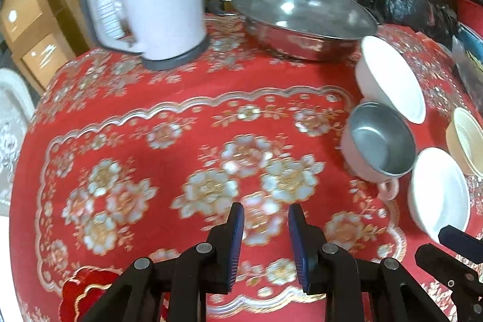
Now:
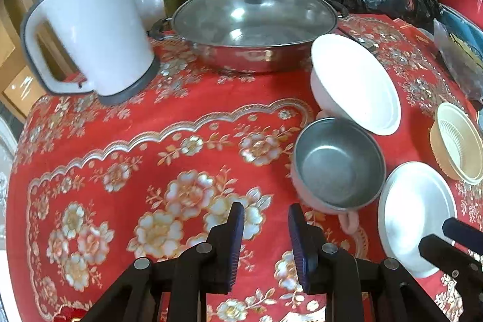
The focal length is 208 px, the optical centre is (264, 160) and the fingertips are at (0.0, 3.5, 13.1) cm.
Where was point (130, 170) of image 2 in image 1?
[181, 130]
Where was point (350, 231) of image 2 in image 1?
[390, 197]
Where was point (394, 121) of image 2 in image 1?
[420, 115]
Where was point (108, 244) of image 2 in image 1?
[148, 201]
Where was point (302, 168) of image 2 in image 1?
[354, 140]
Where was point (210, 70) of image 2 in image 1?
[261, 52]
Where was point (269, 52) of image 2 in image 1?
[320, 43]
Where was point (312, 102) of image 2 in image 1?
[354, 91]
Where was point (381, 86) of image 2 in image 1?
[410, 86]
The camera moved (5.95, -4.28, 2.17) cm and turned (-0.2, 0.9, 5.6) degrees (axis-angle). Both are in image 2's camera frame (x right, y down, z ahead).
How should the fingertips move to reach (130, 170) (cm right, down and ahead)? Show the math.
In image 1: (181, 130)
Lens distortion: too large to triangulate
Depth by eye ≈ 22.9 cm
Right of the camera ≈ -17.5 cm
Down from the camera ≈ 1.3 cm
Offset = (right, down, depth) − fingertips = (-17.5, 1.3, 22.9) − (0.0, 3.5, 13.1) = (-17.5, -2.2, 9.8) cm
Is that point where the fingertips would close? no
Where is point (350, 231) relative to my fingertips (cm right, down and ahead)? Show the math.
In image 1: (390, 197)
Lens distortion: too large to triangulate
Depth by eye ≈ 18.4 cm
Right of the camera ≈ 8.4 cm
Down from the camera ≈ 6.9 cm
Offset = (right, down, depth) − fingertips = (8.4, 6.9, 18.4) − (0.0, 3.5, 13.1) = (8.4, 3.4, 5.3) cm
Is that point where the fingertips would close? no
